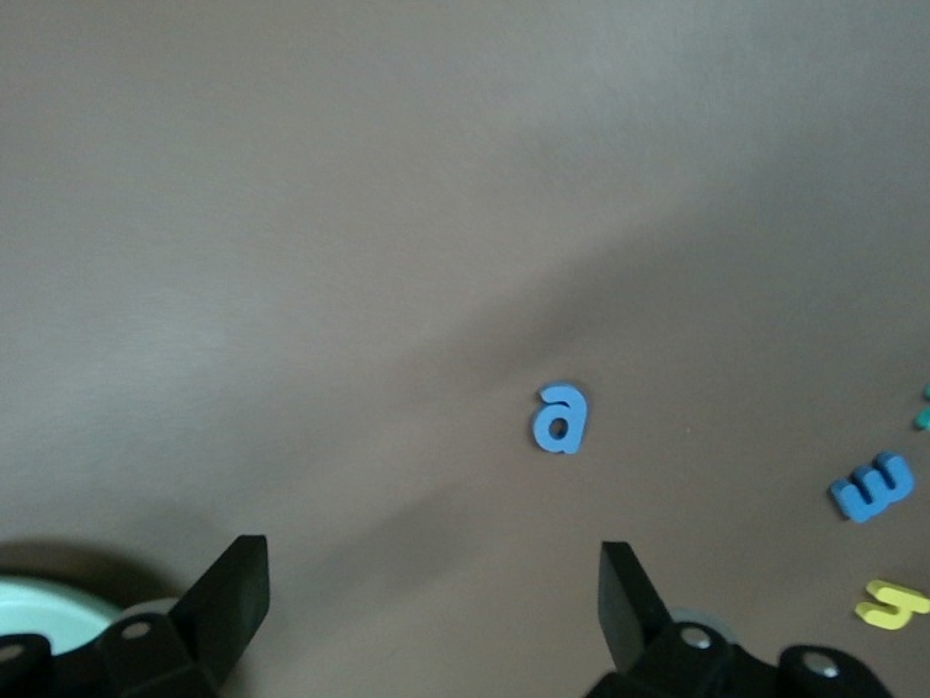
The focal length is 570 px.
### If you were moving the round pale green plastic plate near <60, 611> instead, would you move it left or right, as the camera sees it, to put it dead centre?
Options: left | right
right

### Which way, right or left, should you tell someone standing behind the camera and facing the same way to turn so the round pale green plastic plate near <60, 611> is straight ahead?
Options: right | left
left

